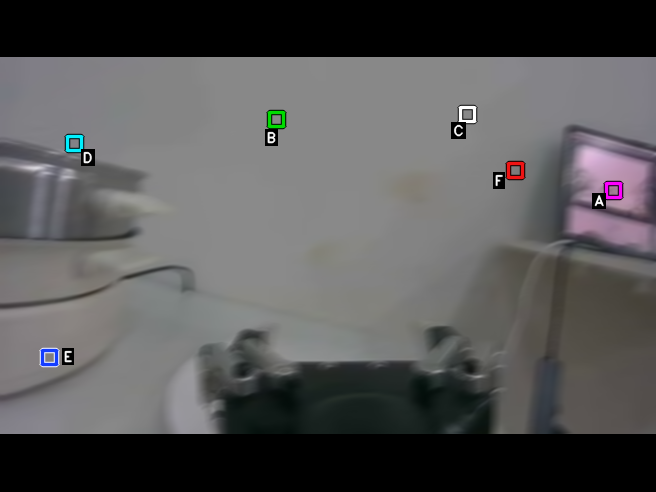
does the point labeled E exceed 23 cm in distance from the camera yes
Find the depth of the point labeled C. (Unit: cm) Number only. 69.8
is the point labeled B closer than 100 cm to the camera yes
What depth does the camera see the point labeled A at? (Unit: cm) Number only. 67.6
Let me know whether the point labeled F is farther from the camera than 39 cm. yes
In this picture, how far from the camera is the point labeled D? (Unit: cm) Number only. 68.7
